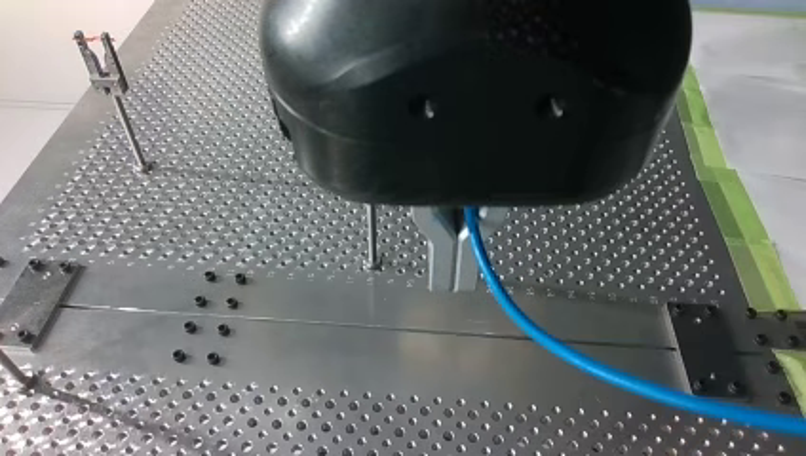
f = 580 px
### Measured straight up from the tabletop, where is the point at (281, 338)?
0.0 inches

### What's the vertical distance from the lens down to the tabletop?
17.9 inches

